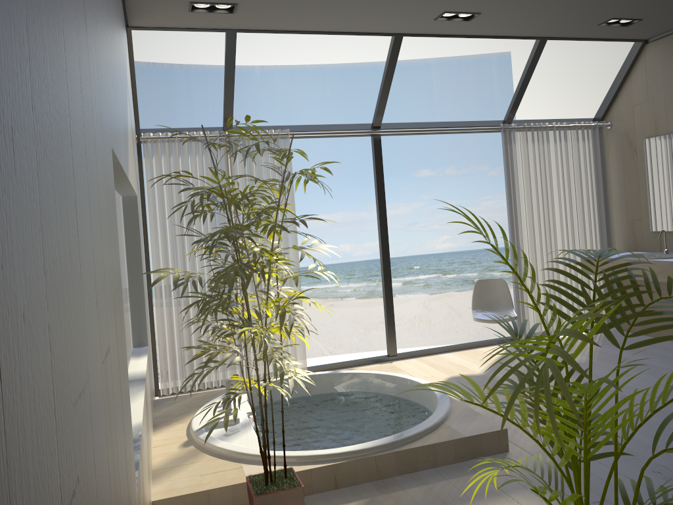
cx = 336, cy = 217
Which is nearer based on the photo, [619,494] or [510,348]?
[619,494]

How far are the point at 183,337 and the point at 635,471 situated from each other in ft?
10.6

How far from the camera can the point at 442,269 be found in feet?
52.2

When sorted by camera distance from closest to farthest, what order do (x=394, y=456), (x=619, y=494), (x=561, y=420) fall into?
(x=561, y=420) → (x=619, y=494) → (x=394, y=456)

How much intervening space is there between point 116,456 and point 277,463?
1928 mm

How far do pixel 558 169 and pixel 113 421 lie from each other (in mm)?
5332

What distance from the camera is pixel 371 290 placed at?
15.8m

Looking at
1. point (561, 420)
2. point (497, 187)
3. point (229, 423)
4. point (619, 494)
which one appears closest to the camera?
point (561, 420)

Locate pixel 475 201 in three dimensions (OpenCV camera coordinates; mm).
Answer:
(3800, -438, 15905)

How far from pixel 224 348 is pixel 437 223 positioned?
553 inches

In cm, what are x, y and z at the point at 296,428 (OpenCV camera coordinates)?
(-25, 132, 366)

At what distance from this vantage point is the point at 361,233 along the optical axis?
1579 centimetres

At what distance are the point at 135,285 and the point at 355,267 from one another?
12.2 meters

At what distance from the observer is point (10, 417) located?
40cm

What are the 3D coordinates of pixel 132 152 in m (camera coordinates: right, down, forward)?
(-1.20, -0.38, 3.42)

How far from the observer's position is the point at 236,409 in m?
2.19

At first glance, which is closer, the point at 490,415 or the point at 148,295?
the point at 490,415

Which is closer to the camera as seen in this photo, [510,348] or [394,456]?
[394,456]

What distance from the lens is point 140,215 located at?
4.33 meters

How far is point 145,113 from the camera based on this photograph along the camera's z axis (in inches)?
561

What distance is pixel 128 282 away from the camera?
9.46ft

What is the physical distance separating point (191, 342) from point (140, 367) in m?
1.47

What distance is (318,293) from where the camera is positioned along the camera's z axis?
1560 centimetres
